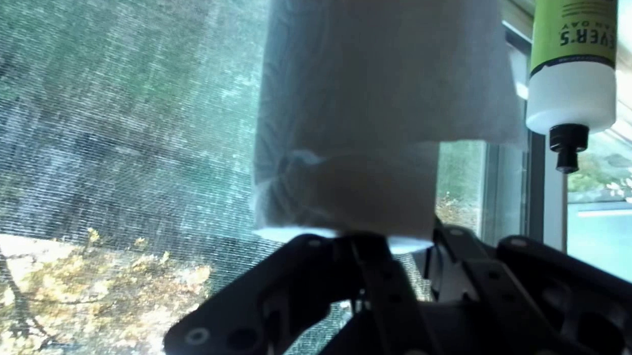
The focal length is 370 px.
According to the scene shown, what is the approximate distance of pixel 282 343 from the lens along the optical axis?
101 mm

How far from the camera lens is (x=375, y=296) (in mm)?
89

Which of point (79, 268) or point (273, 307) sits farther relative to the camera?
point (79, 268)

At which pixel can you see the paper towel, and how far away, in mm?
(368,106), 113 mm

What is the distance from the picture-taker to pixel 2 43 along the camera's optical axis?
0.219m

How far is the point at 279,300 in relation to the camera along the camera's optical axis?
98mm

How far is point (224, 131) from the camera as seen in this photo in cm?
28.1

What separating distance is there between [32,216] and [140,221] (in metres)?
0.057

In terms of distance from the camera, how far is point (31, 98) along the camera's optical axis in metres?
0.223

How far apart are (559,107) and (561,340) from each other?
0.276 meters

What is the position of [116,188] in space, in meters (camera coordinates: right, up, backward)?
(-0.128, -0.007, -0.241)

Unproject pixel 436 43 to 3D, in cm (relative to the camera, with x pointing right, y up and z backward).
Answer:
(3.7, 4.1, -11.4)

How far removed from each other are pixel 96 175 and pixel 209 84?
10.0 cm

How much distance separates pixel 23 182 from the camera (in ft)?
0.711

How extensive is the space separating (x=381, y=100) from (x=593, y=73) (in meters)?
0.266

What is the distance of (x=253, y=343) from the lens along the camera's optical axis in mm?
85

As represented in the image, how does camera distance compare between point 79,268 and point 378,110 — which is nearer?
point 378,110

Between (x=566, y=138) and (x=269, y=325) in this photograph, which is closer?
(x=269, y=325)
